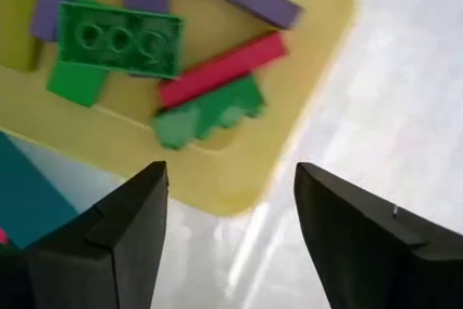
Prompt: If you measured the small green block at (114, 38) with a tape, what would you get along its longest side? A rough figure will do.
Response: My estimate is 3 inches.

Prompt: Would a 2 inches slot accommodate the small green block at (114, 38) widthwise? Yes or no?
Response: Yes.

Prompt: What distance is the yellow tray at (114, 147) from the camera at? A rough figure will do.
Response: Roughly 8 inches.

